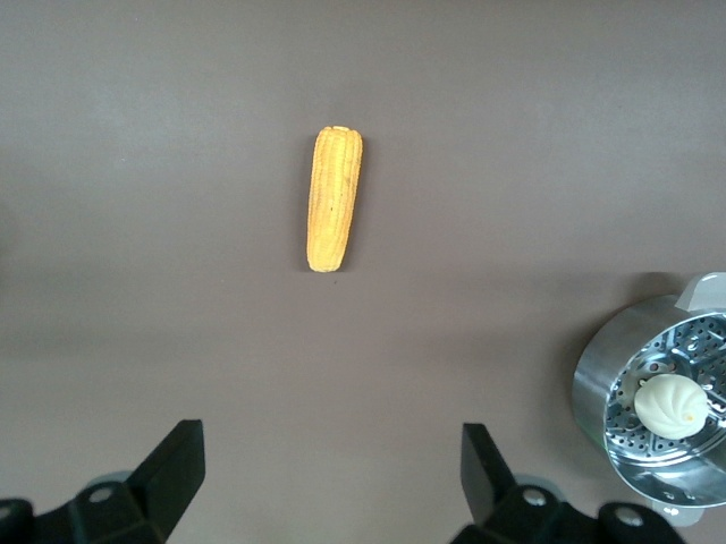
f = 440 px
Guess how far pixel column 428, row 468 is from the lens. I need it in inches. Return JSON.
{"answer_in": 23.0}
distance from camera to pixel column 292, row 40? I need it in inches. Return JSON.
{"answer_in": 18.5}
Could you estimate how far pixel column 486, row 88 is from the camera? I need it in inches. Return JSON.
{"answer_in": 19.1}
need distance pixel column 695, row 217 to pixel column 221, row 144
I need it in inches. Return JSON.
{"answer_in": 22.2}
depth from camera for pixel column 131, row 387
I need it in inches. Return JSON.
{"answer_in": 21.6}
